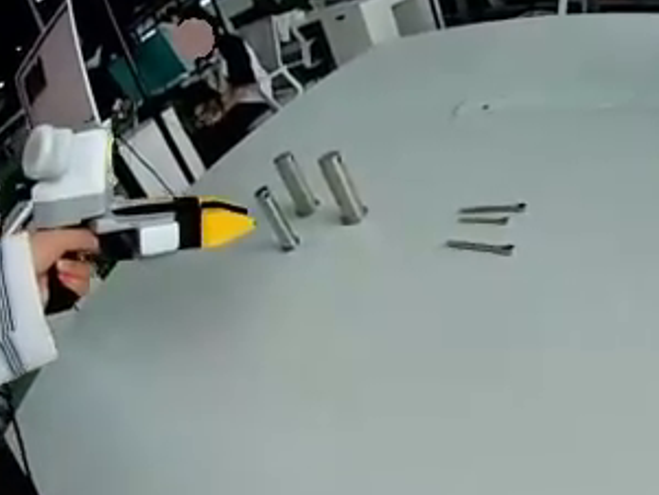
Prompt: The metal pins at pixel (305, 196) vs the spot at (607, 228), which is nearer the lens? Format: JSON
Response: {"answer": "spot at (607, 228)"}

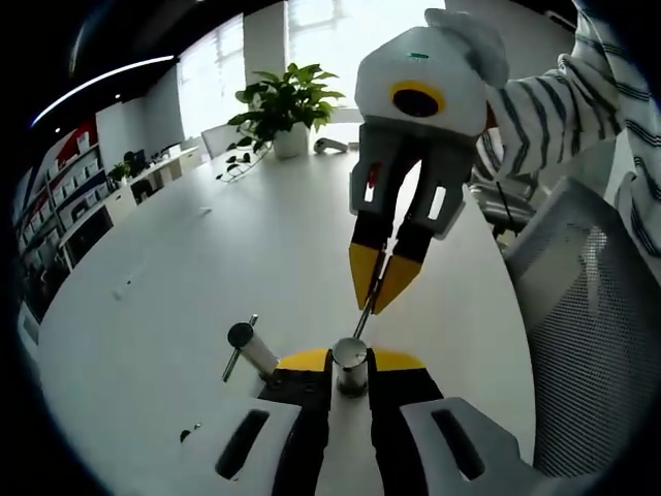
Prompt: The spot at (442, 165) vs the potted plant at pixel (290, 103), which is nearer the lens? Format: JSON
Response: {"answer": "spot at (442, 165)"}

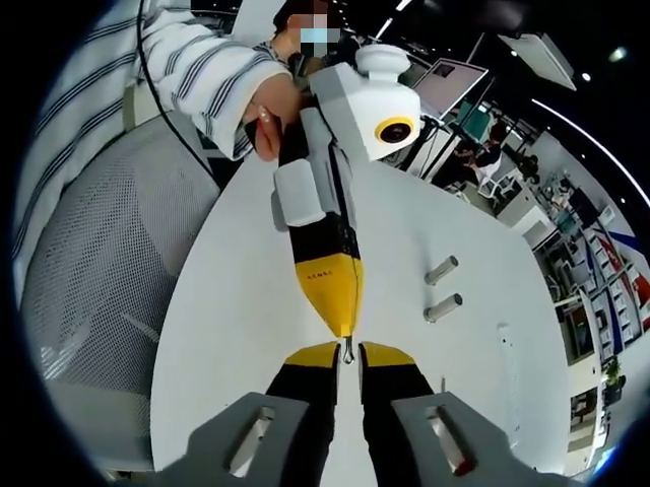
Prompt: The spot at (187, 293) vs the spot at (429, 116), which is nearer the lens? Format: JSON
Response: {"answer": "spot at (187, 293)"}

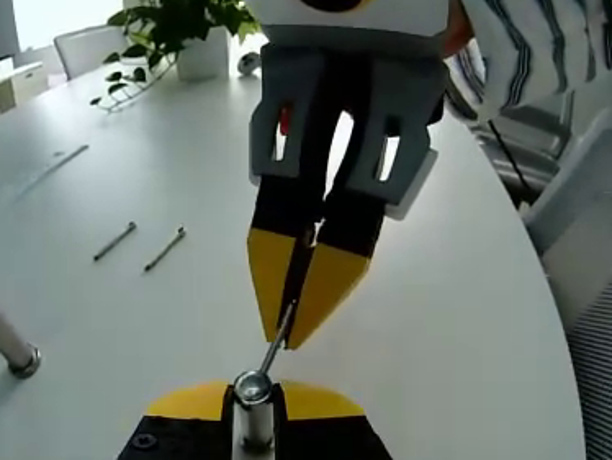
Prompt: The metal pin at pixel (257, 408) vs the spot at (15, 90), which is nearer the lens? Format: JSON
Response: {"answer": "metal pin at pixel (257, 408)"}

